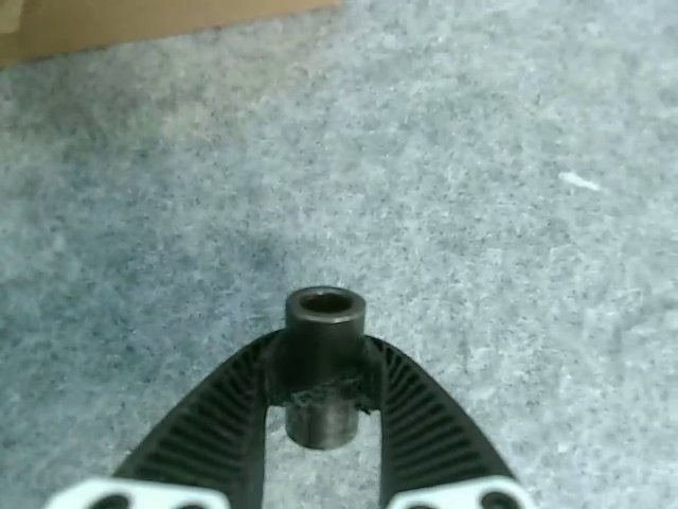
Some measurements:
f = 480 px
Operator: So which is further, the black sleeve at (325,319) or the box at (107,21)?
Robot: That would be the box.
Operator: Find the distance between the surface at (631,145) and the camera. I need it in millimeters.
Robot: The surface at (631,145) sits about 157 mm away.
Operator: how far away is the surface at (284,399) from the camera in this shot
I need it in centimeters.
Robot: 10.7 cm.
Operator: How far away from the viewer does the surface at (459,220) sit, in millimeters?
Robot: Approximately 156 mm.
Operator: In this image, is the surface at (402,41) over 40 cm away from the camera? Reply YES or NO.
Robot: NO.
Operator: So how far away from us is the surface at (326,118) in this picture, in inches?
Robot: About 6.2 in.
